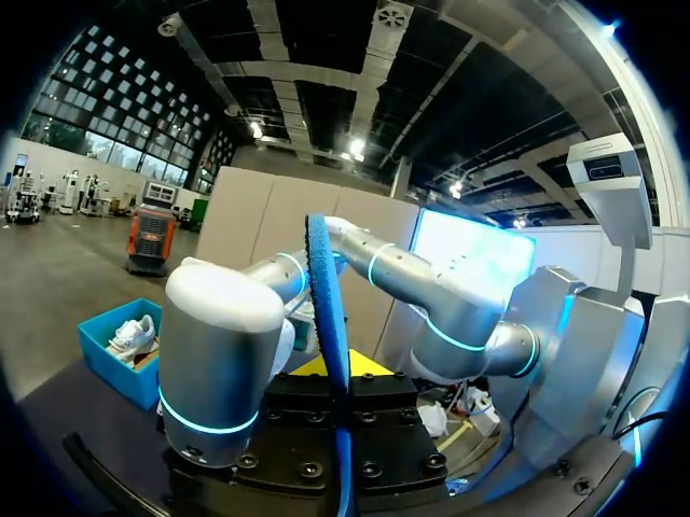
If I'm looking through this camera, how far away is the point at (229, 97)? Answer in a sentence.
The depth is 5.60 m.
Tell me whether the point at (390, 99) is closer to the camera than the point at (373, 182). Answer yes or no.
Yes.
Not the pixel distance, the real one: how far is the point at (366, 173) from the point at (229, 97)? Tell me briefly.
5.86 m
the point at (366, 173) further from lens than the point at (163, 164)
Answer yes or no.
Yes.
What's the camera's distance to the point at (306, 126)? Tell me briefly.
Maybe 6.81 m.
